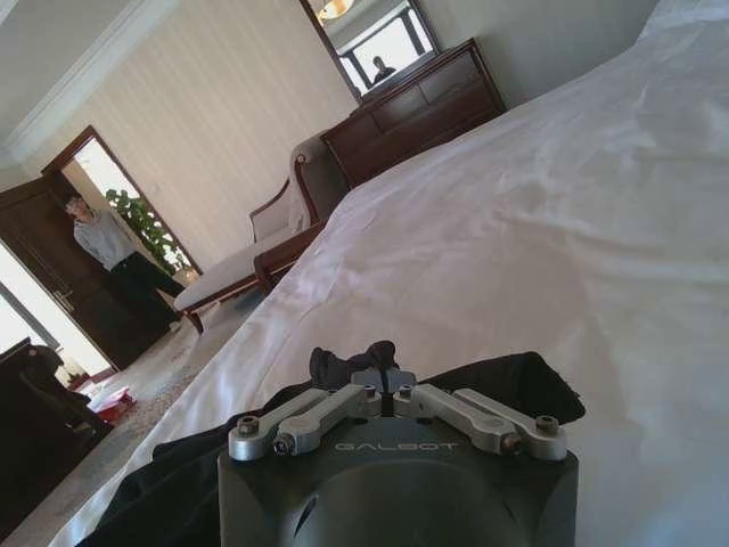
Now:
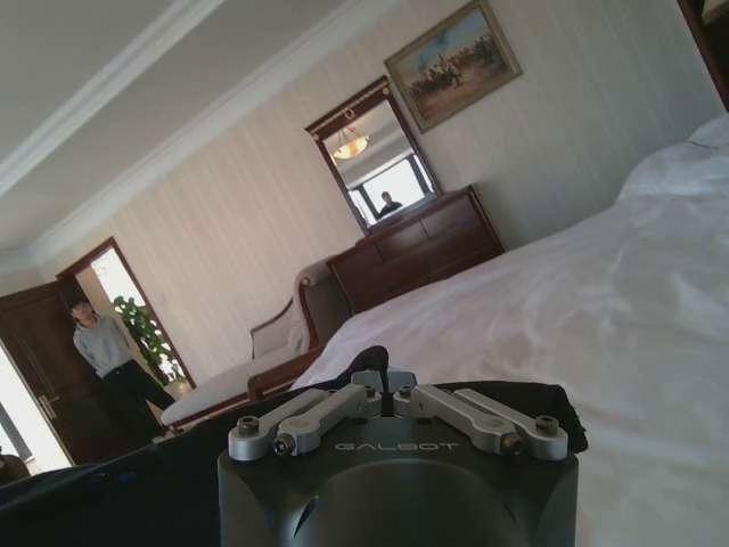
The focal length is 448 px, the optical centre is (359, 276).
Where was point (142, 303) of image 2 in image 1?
[136, 195]
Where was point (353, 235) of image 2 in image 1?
[347, 106]
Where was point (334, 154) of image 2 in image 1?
[319, 14]
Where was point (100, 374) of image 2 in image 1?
[107, 267]
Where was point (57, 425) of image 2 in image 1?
[77, 317]
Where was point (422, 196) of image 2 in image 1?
[417, 57]
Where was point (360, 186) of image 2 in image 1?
[350, 52]
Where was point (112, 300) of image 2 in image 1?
[104, 193]
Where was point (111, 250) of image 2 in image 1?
[92, 140]
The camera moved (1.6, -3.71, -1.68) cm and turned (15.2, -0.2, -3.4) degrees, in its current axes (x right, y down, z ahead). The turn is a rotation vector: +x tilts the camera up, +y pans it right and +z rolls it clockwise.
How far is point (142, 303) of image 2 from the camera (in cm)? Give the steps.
Match in image 1: (136, 195)
Lens distortion: small
Without the rotation = (136, 195) rotated by (-15.2, 0.2, 3.4) degrees = (143, 302)
Disparity in x = 143 - 142 = 1 px, too small to triangulate
Depth: about 456.0 cm
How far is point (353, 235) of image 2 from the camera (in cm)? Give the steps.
Match in image 1: (347, 106)
Lens distortion: small
Without the rotation = (347, 106) rotated by (-15.2, 0.2, 3.4) degrees = (355, 232)
Disparity in y = 232 - 235 = -3 px, too small to triangulate
Depth: about 368.9 cm
